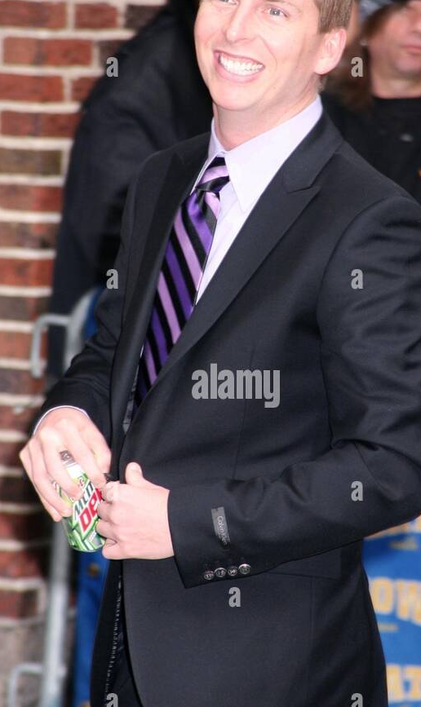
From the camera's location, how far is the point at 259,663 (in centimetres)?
241

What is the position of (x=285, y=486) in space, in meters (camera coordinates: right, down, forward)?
(0.11, 0.20, 2.32)

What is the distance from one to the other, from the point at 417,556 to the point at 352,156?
82.3 inches

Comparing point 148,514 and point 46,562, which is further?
point 46,562

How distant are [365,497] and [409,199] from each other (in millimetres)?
484

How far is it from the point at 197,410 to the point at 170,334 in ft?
0.56

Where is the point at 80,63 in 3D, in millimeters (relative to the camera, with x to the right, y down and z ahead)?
(-412, -919, 5015)

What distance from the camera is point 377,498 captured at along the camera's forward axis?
7.60ft

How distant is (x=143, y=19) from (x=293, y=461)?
119 inches

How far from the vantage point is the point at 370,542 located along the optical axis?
14.6 feet

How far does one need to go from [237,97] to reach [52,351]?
8.37ft

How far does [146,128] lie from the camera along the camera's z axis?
4.78 metres

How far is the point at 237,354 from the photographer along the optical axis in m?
2.39

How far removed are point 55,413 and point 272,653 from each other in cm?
55

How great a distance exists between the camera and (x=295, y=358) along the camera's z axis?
2.42m

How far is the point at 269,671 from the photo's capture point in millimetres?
2413

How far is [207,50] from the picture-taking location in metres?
2.55

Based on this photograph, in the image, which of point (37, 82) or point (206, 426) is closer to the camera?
point (206, 426)

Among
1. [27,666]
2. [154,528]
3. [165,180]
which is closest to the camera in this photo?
[154,528]

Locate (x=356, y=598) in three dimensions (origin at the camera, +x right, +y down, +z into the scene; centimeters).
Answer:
(24, 40, 254)

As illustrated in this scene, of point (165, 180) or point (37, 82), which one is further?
point (37, 82)

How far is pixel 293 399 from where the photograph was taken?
2425 mm

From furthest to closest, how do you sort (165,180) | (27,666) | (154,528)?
(27,666)
(165,180)
(154,528)
